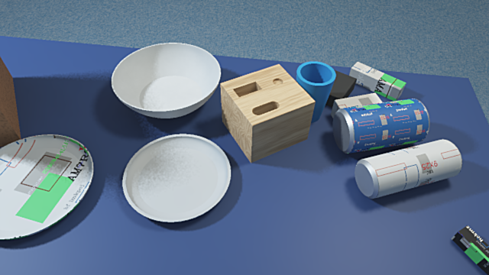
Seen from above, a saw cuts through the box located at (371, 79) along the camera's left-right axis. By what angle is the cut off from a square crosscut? 51°.
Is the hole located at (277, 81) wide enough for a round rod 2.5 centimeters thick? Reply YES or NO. NO.
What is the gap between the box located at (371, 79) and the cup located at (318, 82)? 9.7 centimeters.
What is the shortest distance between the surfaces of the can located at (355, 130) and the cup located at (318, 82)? 2.4 centimeters.
